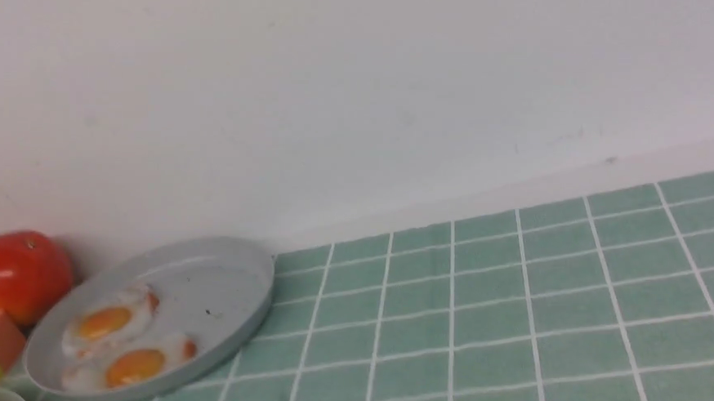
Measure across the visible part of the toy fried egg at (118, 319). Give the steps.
Real size ~ 7.7 cm
Edge pixels: (63, 351), (157, 297)
Size in the image = sqrt((157 - 63)**2 + (351 - 297)**2) = 108 px
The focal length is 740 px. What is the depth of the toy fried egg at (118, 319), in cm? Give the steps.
Distance from the camera = focal length * real size / size in the image = 740 * 7.7 / 108 = 52.8 cm
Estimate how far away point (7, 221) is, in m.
0.623
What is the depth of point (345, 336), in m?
0.480
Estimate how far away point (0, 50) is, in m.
0.536
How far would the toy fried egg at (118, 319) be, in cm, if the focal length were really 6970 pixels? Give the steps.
Distance from the camera = focal length * real size / size in the image = 6970 * 7.7 / 108 = 496.9 cm
